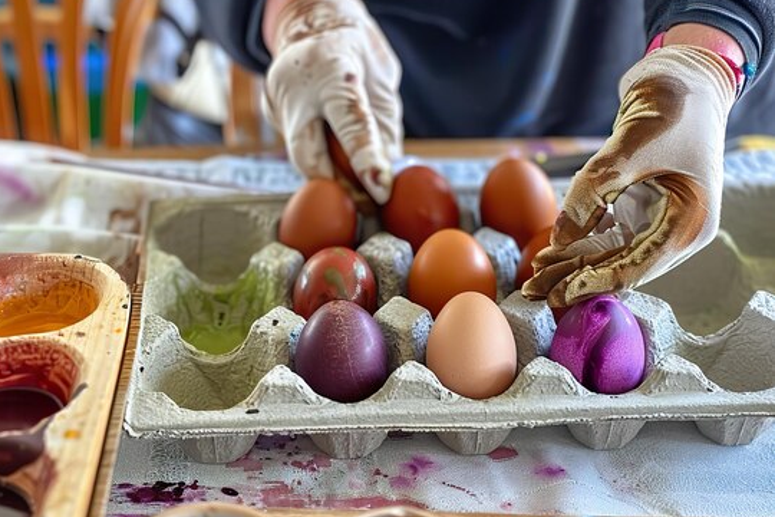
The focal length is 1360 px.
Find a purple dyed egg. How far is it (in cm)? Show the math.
Position in the image: (600, 345)
Opposite edges: (573, 306), (633, 388)
Apparent size = √((633 − 573)² + (388 − 306)²) = 102 px
True size ≈ 5.4 cm
Depth = focal length × true size / apparent size = 1360 × 5.4 / 102 = 72.0 cm
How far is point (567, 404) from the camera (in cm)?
68.6
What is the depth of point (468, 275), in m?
0.765
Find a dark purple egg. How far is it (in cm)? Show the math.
Position in the image: (342, 352)
Opposite edges: (327, 302), (355, 401)
Apparent size = √((355 − 327)² + (401 − 302)²) = 103 px
True size ≈ 5.4 cm
Depth = focal length × true size / apparent size = 1360 × 5.4 / 103 = 71.3 cm
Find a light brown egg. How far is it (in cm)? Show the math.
Position in the image: (472, 348)
Opposite edges: (459, 295), (484, 397)
Apparent size = √((484 − 459)² + (397 − 295)²) = 105 px
True size ≈ 5.5 cm
Depth = focal length × true size / apparent size = 1360 × 5.5 / 105 = 71.2 cm
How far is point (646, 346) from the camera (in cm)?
73.5
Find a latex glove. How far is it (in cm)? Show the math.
Position in the image: (643, 181)
Opposite edges: (569, 305), (715, 55)
Apparent size = √((715 − 569)² + (305 − 55)²) = 290 px
True size ≈ 15.3 cm
Depth = focal length × true size / apparent size = 1360 × 15.3 / 290 = 71.8 cm
